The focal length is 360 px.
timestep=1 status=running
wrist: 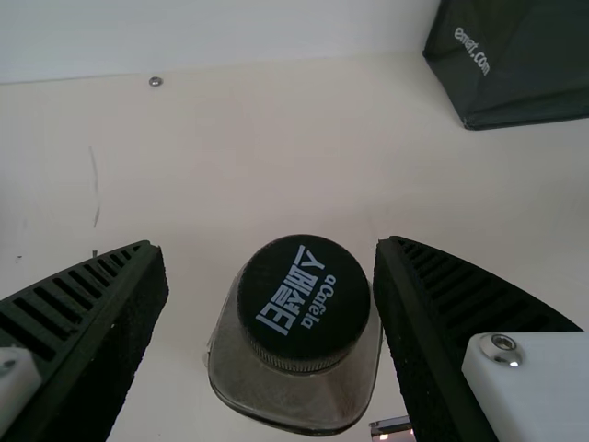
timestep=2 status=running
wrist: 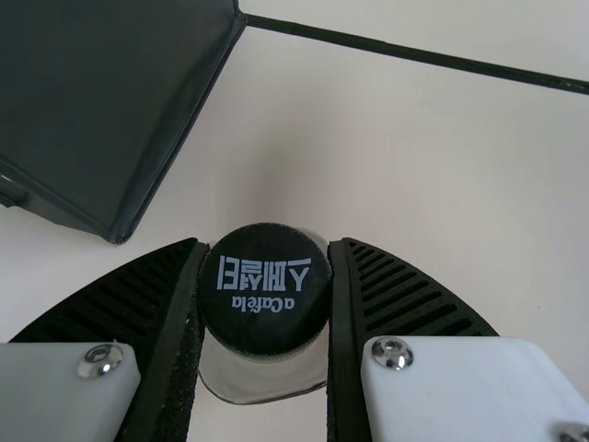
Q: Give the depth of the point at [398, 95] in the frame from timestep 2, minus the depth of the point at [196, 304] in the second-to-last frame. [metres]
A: 0.090
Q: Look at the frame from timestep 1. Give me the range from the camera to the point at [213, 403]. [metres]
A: 0.234
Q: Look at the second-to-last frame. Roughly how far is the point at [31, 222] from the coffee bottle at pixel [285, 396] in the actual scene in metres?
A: 0.290
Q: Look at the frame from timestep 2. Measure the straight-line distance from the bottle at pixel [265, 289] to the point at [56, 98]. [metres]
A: 0.203
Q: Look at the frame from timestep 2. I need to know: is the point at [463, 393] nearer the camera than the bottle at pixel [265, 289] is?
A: Yep
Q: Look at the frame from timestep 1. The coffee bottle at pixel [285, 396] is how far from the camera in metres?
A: 0.116
